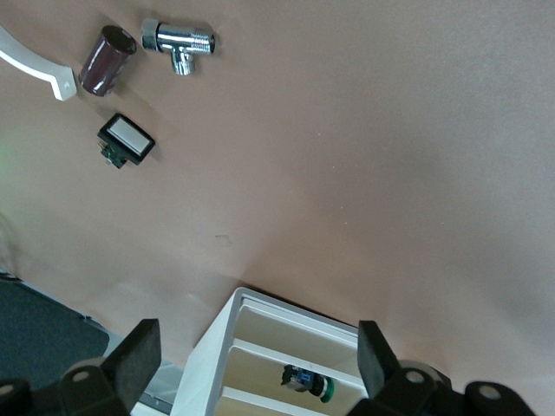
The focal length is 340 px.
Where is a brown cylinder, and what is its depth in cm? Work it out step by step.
Position in the image: (106, 60)
Edge pixels: (92, 93), (124, 29)
Size in the image = √((124 - 92)² + (93 - 29)²) = 72 px
Actual size ≈ 6.6 cm
Depth = focal length × actual size / size in the image = 340 × 6.6 / 72 = 31.2 cm
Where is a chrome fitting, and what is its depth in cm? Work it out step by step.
Position in the image: (177, 43)
Edge pixels: (142, 42), (207, 54)
Size in the image = √((207 - 142)² + (54 - 42)²) = 66 px
Actual size ≈ 5.5 cm
Depth = focal length × actual size / size in the image = 340 × 5.5 / 66 = 28.3 cm
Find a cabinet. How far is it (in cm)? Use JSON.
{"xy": [212, 368], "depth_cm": 46.7}
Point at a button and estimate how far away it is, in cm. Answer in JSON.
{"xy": [305, 382], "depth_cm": 50.9}
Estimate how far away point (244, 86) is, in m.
0.313
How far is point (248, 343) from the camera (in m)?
0.491
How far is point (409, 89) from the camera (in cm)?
28.9
